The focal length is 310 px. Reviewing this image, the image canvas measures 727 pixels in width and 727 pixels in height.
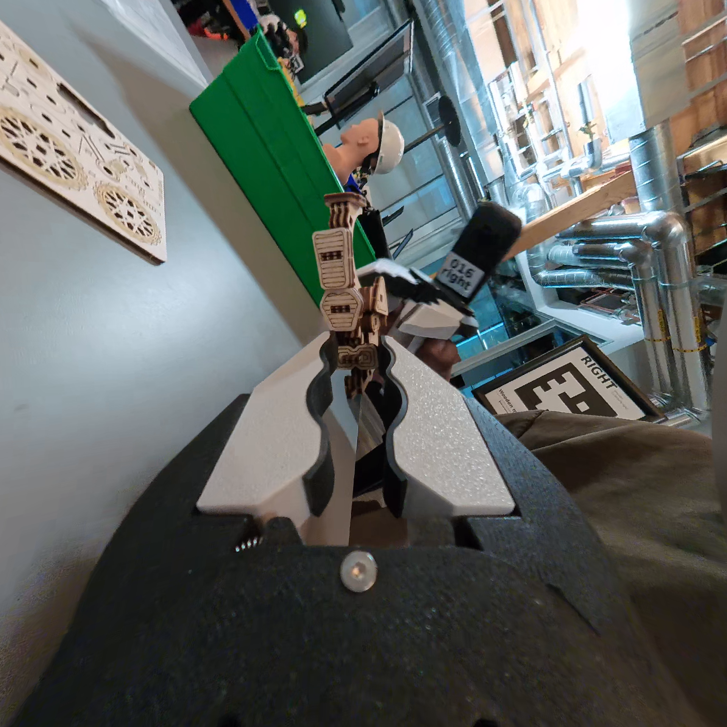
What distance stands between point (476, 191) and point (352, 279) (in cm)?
587.3

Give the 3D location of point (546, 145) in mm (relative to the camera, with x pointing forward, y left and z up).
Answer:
(3778, -2272, 2704)

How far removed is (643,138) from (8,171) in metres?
3.059

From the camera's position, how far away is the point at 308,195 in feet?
1.168

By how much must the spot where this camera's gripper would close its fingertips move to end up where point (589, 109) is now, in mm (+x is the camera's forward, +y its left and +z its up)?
(2089, -1660, 1849)

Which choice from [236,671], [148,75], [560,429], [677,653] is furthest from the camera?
[560,429]

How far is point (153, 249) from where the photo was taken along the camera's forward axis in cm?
16.4

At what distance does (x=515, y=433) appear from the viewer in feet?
1.222

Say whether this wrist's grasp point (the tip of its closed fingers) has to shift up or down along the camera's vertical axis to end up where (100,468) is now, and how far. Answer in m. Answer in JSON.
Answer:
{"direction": "down", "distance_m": 0.048}

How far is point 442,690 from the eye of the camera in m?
0.039

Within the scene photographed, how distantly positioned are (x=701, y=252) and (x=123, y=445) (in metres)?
3.489

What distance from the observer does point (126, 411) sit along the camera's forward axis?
11.5 cm

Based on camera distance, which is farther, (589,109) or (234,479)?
(589,109)

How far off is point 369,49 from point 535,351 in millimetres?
5429

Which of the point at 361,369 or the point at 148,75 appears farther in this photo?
the point at 148,75

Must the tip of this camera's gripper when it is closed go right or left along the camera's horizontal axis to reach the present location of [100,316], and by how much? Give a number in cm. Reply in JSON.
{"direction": "left", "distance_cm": 10.6}

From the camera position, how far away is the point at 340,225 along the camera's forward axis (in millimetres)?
130

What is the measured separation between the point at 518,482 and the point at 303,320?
0.310 meters

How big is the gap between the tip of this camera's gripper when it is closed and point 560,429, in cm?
30.9

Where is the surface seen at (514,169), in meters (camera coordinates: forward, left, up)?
(3.898, -1.924, 2.485)

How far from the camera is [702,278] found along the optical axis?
2.073m

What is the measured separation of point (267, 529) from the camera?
0.060 metres

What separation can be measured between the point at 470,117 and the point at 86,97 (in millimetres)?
5542

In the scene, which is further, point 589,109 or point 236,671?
point 589,109

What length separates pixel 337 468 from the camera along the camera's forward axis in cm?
25.7

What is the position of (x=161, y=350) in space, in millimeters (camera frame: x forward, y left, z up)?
(143, 95, 6)

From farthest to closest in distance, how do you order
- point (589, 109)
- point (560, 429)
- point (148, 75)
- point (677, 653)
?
point (589, 109)
point (560, 429)
point (148, 75)
point (677, 653)
